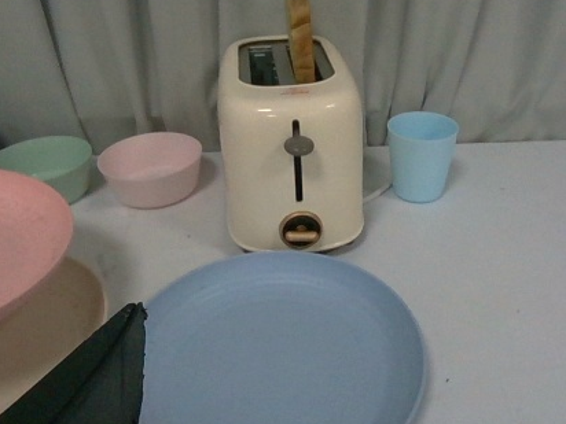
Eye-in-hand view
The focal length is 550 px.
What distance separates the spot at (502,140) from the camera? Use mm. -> 729 millimeters
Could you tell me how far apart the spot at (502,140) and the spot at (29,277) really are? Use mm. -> 598 millimeters
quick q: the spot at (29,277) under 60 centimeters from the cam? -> yes
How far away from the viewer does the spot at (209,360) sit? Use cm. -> 43.2 centimeters
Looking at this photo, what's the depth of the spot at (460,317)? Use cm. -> 46.1 centimeters
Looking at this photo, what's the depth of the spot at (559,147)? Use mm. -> 712 millimeters
